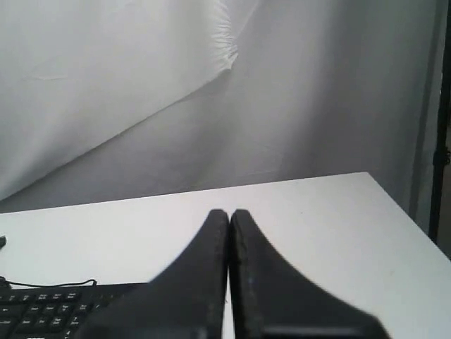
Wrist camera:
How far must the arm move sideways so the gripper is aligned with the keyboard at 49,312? 195mm left
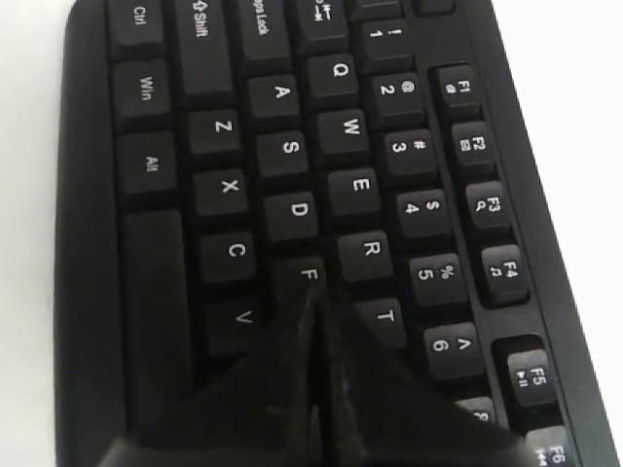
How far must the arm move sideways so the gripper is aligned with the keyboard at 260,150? 16mm left
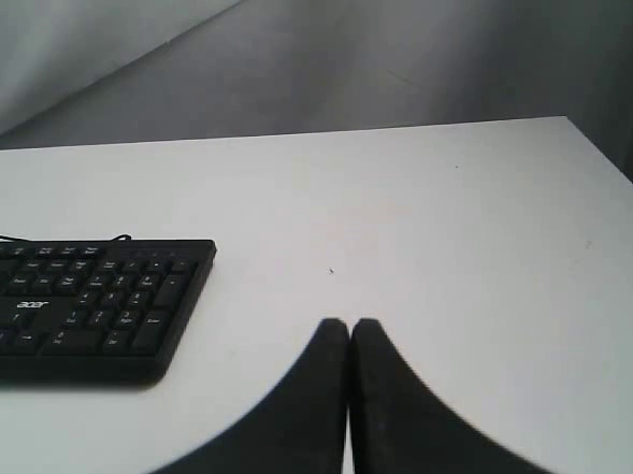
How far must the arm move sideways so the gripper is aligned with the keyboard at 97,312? 157mm left
